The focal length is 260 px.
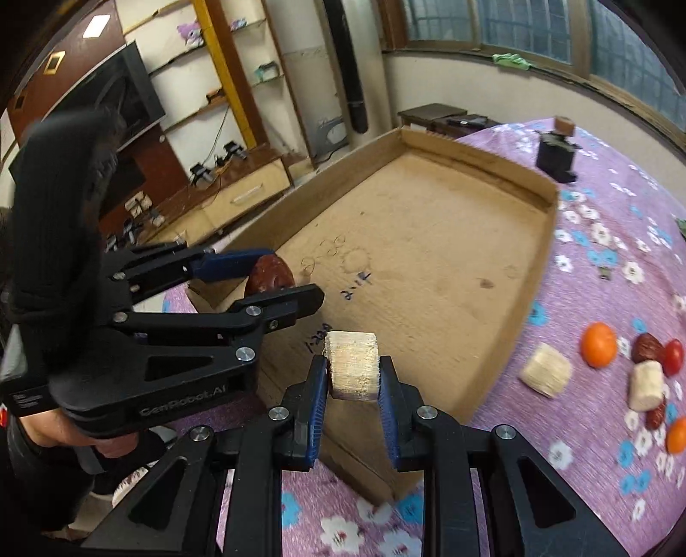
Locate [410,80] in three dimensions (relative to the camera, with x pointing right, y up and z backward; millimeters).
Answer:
(423, 1485, -1340)

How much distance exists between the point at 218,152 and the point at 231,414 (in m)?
1.982

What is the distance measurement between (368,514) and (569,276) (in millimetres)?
241

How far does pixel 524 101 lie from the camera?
32.80 inches

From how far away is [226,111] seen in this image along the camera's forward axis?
1.358 meters

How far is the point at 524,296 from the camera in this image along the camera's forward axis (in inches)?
6.05

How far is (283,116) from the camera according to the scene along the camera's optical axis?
1.593 metres

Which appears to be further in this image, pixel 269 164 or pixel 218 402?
pixel 269 164

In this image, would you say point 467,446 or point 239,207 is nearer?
point 467,446

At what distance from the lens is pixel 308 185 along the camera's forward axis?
0.232 m

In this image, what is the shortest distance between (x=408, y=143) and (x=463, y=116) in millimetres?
1250

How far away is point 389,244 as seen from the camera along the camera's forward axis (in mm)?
215

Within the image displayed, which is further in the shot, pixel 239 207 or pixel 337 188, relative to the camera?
pixel 239 207

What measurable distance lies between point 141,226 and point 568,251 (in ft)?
6.639

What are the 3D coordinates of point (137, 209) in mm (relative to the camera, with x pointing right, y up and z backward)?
(-1551, 625, -1391)

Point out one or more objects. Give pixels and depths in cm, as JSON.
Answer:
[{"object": "sugarcane chunk", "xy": [353, 371], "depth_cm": 10.5}]

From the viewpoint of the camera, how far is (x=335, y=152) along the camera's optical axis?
2.013 m

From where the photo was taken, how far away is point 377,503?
0.293 feet
